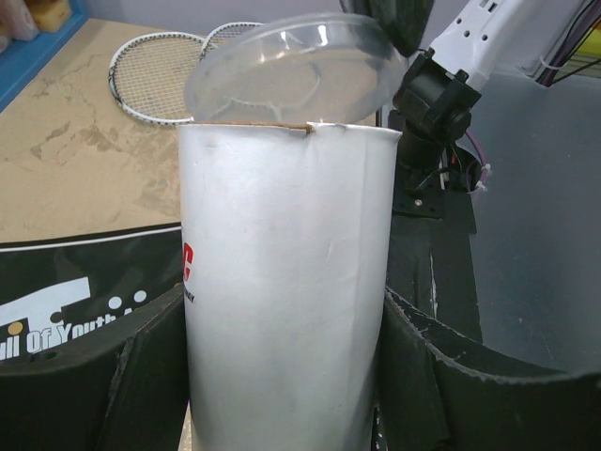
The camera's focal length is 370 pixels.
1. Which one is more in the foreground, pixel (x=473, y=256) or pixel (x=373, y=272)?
Pixel (x=373, y=272)
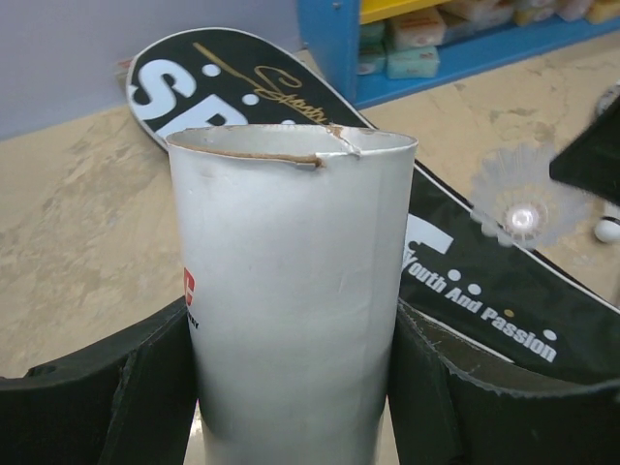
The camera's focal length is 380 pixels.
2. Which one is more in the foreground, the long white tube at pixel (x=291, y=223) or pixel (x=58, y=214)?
The long white tube at pixel (x=291, y=223)
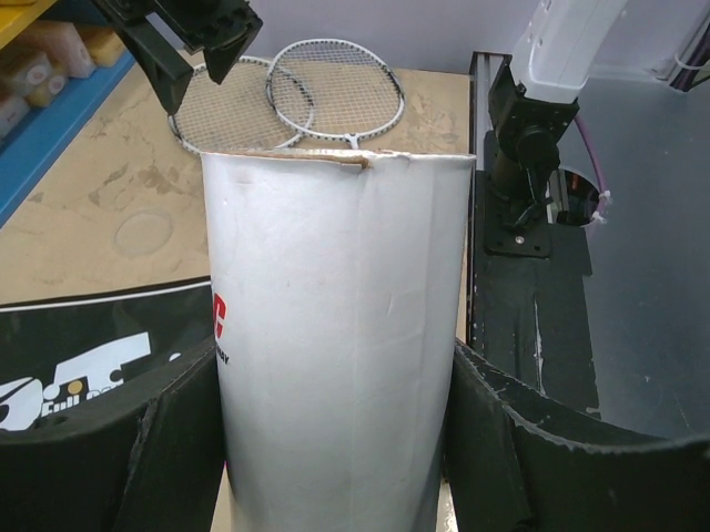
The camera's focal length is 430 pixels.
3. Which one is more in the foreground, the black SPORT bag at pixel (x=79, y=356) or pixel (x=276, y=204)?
Pixel (x=276, y=204)
